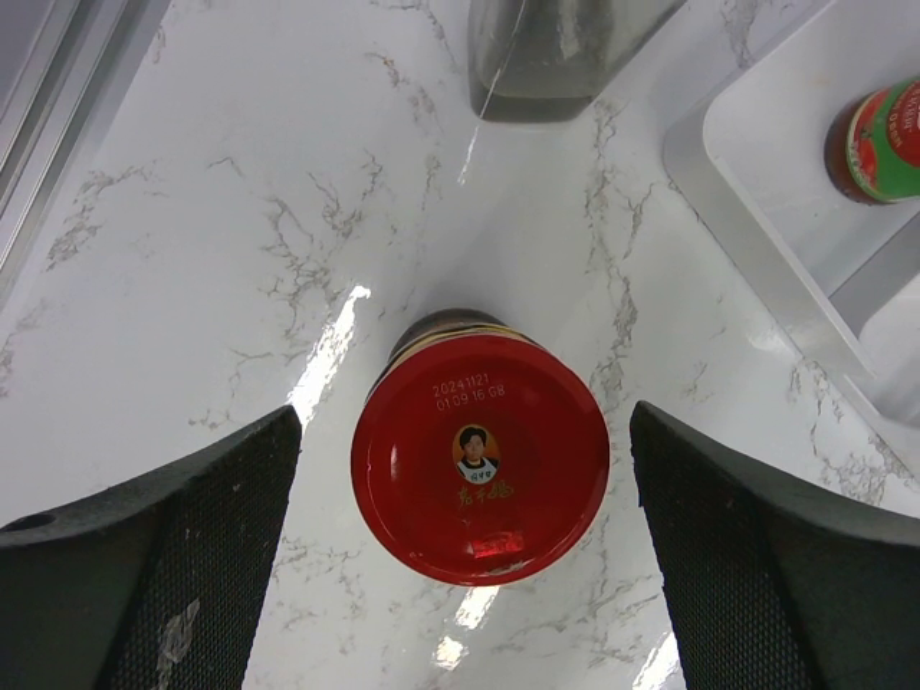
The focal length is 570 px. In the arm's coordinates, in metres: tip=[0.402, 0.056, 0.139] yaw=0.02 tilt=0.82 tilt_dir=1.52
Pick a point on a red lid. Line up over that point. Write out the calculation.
Red lid: pixel (480, 452)
Spot straight below the gripper: (461, 417)
Error right in the picture ≈ 0.004 m
Error up in the picture ≈ -0.006 m
Picture right, in the arm's axes = (cos(yaw), sin(yaw)) = (cos(0.02), sin(0.02)) = (1.000, 0.020)
Picture up, in the arm's axes = (-sin(yaw), cos(yaw)) = (-0.020, 1.000)
Move = error right * picture right + error up * picture up = 0.004 * (1.000, 0.020) + (-0.006) * (-0.020, 1.000) = (0.004, -0.006) m
Target = tip + move = (0.402, 0.056) + (0.004, -0.006) = (0.406, 0.050) m
Length of the move = sqrt(0.004^2 + (-0.006)^2) = 0.007 m
Lined up to begin with (within 0.02 m)? 0.007 < 0.02, so yes
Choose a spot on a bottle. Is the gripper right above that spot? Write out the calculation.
Bottle: pixel (873, 137)
Spot straight below the gripper: (461, 417)
Error right in the picture ≈ 0.184 m
Error up in the picture ≈ 0.102 m
Picture right, in the arm's axes = (cos(yaw), sin(yaw)) = (cos(0.02), sin(0.02)) = (1.000, 0.020)
Picture up, in the arm's axes = (-sin(yaw), cos(yaw)) = (-0.020, 1.000)
Move = error right * picture right + error up * picture up = 0.184 * (1.000, 0.020) + 0.102 * (-0.020, 1.000) = (0.182, 0.106) m
Target = tip + move = (0.402, 0.056) + (0.182, 0.106) = (0.584, 0.162) m
Length of the move = sqrt(0.182^2 + 0.106^2) = 0.211 m
Lined up (within 0.02 m)? 0.211 >= 0.02, so no
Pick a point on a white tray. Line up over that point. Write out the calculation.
White tray: pixel (831, 262)
Spot straight below the gripper: (461, 417)
Error right in the picture ≈ 0.191 m
Error up in the picture ≈ 0.051 m
Picture right, in the arm's axes = (cos(yaw), sin(yaw)) = (cos(0.02), sin(0.02)) = (1.000, 0.020)
Picture up, in the arm's axes = (-sin(yaw), cos(yaw)) = (-0.020, 1.000)
Move = error right * picture right + error up * picture up = 0.191 * (1.000, 0.020) + 0.051 * (-0.020, 1.000) = (0.190, 0.055) m
Target = tip + move = (0.402, 0.056) + (0.190, 0.055) = (0.592, 0.111) m
Length of the move = sqrt(0.190^2 + 0.055^2) = 0.198 m
Lined up to begin with (within 0.02 m)? 0.198 >= 0.02, so no
